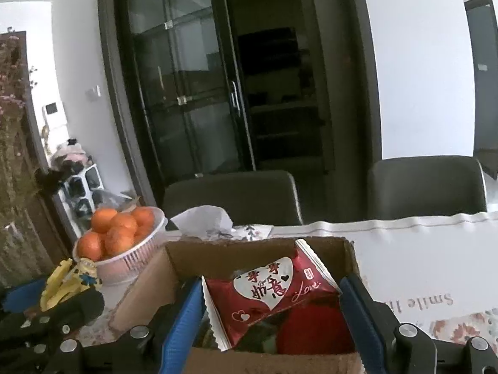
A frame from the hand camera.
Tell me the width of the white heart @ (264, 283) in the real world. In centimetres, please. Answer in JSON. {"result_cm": 2.2}
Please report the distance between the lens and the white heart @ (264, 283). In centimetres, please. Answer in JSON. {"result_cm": 10.9}
